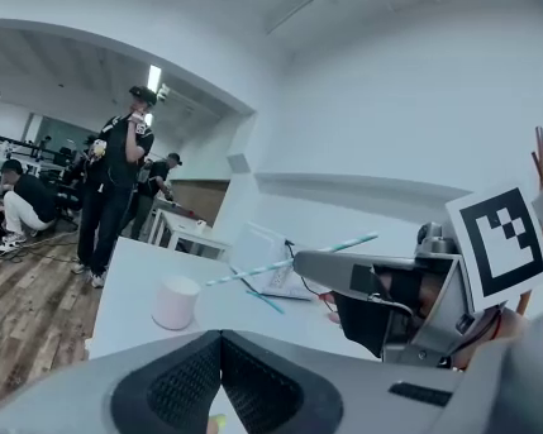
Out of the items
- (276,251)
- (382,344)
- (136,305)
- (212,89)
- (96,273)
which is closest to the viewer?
(382,344)

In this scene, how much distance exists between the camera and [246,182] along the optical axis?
1958mm

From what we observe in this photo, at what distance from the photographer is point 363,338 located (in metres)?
0.16

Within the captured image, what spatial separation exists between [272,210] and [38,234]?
2655 millimetres

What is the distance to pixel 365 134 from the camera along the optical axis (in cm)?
118.5

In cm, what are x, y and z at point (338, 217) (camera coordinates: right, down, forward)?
(44.1, -0.4, 129.0)

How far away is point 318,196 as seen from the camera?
4.802ft

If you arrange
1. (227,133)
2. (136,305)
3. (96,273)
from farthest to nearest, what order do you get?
(227,133)
(96,273)
(136,305)

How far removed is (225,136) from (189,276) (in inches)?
118.32

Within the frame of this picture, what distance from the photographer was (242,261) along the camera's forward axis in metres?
0.85

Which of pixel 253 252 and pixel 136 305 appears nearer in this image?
pixel 136 305

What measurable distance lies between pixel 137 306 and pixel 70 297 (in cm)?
131.4

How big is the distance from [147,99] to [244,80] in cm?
107.3

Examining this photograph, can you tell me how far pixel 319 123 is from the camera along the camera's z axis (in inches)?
59.38

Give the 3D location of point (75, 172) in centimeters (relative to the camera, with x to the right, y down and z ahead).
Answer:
(-296.0, -82.0, 197.5)

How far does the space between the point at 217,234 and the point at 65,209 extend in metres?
2.45

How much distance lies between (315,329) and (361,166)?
93.5 cm

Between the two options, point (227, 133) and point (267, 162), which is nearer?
point (267, 162)

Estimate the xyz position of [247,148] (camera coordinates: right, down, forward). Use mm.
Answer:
(-216, -677, 1856)

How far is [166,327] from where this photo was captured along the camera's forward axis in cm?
29.3

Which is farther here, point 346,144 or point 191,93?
point 191,93

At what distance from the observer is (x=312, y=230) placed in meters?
1.40

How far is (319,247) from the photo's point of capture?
1311 mm
